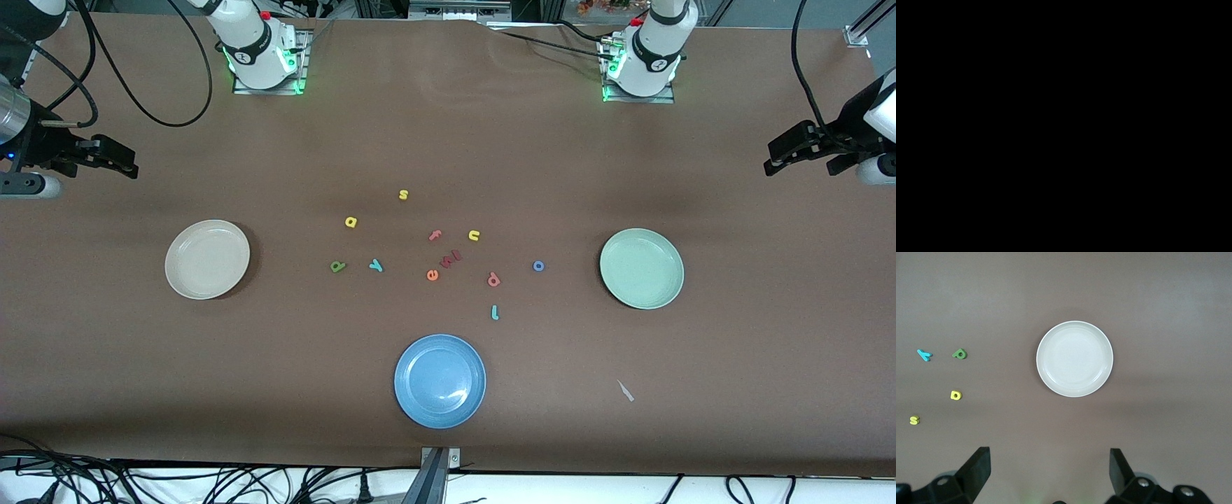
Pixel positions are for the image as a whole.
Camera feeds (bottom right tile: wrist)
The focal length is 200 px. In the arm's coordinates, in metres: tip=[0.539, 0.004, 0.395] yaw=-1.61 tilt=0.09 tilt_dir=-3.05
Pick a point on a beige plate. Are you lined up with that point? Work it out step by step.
Beige plate: at (1074, 359)
Spot straight below the gripper: (1057, 370)
Offset right in the picture ~ 0.045 m
Offset up in the picture ~ 0.033 m
Picture right, in the arm's axes = (cos(yaw), sin(yaw)) = (cos(-1.61), sin(-1.61)) = (-0.039, -0.999)
Picture up, in the arm's axes = (-sin(yaw), cos(yaw)) = (0.999, -0.039)
Move = offset right * picture right + offset up * picture up = 0.045 * (-0.039, -0.999) + 0.033 * (0.999, -0.039) = (0.031, -0.046) m
Target = tip + move = (0.539, 0.004) + (0.031, -0.046) = (0.570, -0.042) m
Length of the move = sqrt(0.031**2 + (-0.046)**2) = 0.055 m
Lined up (within 0.02 m)? 0.055 >= 0.02, so no
